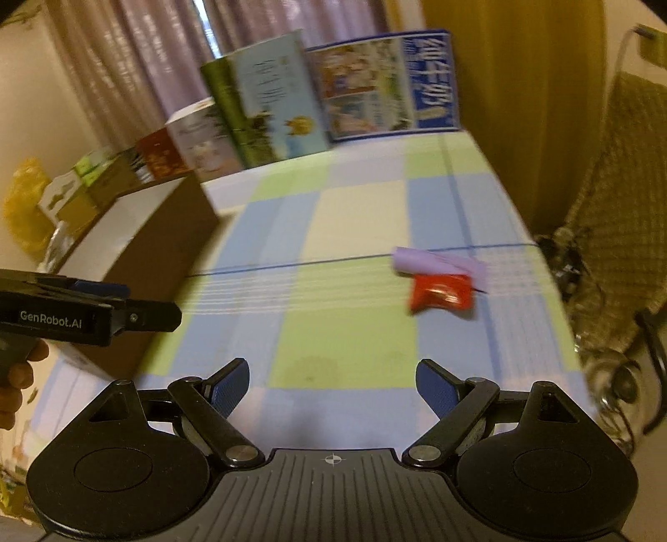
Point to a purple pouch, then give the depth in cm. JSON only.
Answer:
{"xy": [438, 261], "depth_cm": 32.9}

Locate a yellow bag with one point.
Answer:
(25, 213)

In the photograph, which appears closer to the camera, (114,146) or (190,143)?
(190,143)

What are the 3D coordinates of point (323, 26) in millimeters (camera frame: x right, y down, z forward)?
(-39, -1168, 1032)

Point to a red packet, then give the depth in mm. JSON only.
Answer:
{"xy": [441, 294], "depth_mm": 294}

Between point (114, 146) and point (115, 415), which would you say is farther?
point (114, 146)

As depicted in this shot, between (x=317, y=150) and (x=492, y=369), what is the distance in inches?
21.36

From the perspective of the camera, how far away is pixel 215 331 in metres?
0.371

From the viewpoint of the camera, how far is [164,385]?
33.2 cm

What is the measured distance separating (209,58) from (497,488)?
5.560ft

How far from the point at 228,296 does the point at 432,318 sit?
0.858 feet

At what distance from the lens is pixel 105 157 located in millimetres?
1163

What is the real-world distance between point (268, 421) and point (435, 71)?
2.053ft

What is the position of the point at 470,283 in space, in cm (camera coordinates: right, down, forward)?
(14.1, -0.5, 29.8)

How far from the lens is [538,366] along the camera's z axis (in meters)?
0.241

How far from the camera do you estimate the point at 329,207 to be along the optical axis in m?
0.479

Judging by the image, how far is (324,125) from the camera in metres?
0.581

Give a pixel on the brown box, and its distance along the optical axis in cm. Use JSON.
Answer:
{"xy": [163, 250], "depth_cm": 40.5}

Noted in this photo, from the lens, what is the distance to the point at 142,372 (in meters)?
0.352

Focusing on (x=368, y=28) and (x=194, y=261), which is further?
(x=368, y=28)

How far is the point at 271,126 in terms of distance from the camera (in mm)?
573
